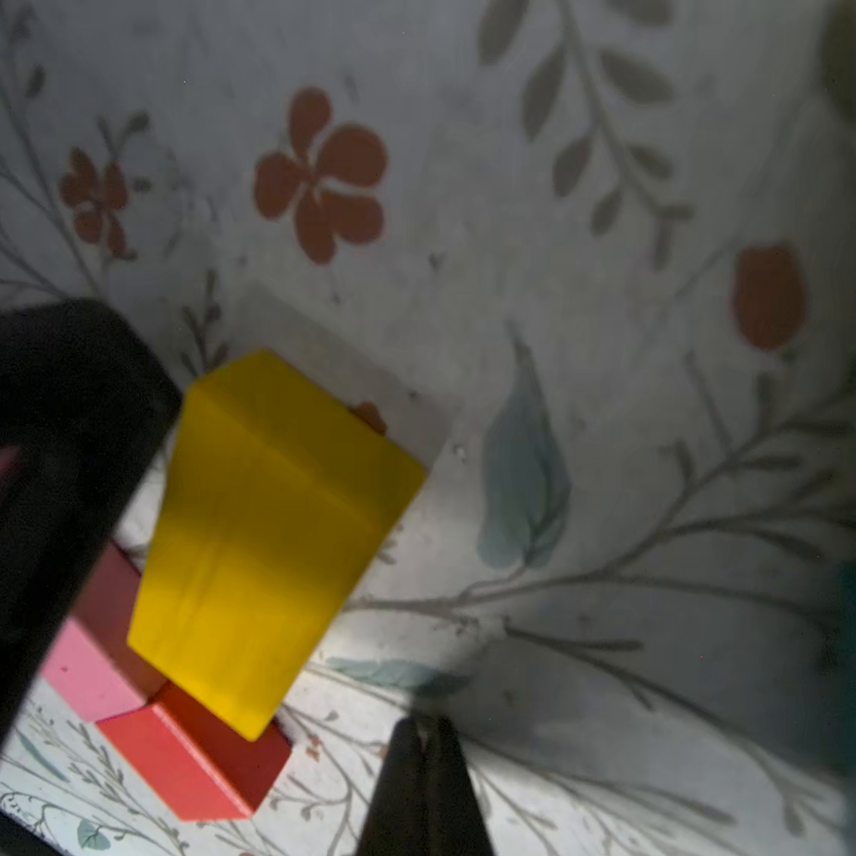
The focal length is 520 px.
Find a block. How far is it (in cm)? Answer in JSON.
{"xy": [208, 771], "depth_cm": 10.3}
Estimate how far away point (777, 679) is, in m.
0.065
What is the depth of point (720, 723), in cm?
7.1
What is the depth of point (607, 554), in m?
0.066
